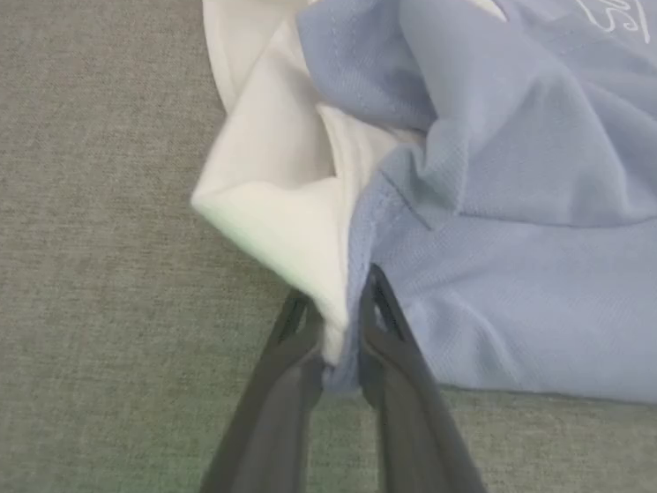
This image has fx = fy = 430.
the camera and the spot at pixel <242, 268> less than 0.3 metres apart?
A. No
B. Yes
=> B
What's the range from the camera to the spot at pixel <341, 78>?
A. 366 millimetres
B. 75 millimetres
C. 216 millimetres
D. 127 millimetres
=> D
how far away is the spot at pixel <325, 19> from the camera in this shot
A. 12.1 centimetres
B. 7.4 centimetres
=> A
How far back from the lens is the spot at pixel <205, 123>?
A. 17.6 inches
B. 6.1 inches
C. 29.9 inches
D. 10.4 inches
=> B
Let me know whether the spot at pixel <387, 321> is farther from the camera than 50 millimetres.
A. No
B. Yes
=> B
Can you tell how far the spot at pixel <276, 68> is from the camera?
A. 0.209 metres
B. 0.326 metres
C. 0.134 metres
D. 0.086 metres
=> C
